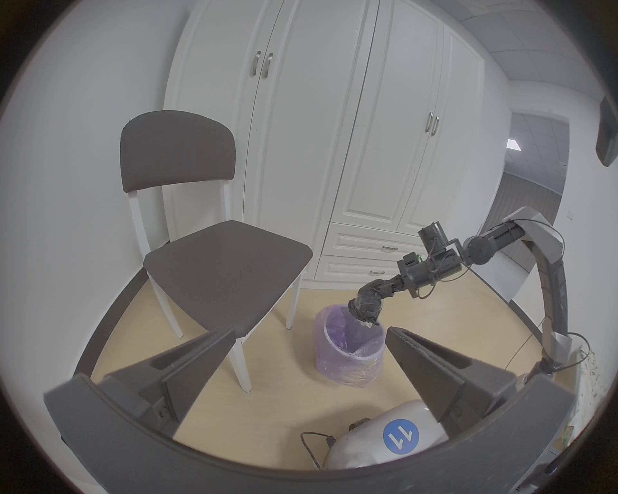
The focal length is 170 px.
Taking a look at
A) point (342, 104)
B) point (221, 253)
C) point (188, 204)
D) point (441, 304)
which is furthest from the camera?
point (441, 304)

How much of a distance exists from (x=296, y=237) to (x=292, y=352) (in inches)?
20.65

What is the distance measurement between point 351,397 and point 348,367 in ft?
0.741

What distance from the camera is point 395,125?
1.913 ft

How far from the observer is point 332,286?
1.023m

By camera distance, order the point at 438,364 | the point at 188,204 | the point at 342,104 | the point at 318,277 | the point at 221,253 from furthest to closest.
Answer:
1. the point at 318,277
2. the point at 188,204
3. the point at 342,104
4. the point at 221,253
5. the point at 438,364

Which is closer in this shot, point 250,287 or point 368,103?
point 250,287

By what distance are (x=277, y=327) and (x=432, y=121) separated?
1.254 m

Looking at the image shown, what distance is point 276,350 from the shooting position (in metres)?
0.624

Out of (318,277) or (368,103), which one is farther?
(318,277)

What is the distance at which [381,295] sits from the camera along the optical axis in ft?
1.318

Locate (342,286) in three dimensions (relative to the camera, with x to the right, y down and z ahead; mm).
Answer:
(217, 243, 1035)

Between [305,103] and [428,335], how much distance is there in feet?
4.401

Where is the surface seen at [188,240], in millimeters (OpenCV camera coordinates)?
(-358, -22, 433)

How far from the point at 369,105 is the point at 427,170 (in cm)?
44.6

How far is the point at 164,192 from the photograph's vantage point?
1.920 ft

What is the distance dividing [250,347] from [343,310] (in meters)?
0.415

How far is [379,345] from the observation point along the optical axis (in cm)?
47.7

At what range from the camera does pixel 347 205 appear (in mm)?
760

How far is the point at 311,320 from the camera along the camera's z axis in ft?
2.646

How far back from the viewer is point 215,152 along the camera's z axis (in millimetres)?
454

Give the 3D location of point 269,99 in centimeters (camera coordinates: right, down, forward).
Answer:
(-14.7, -55.6, 48.7)

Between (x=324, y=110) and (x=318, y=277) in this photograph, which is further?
(x=318, y=277)
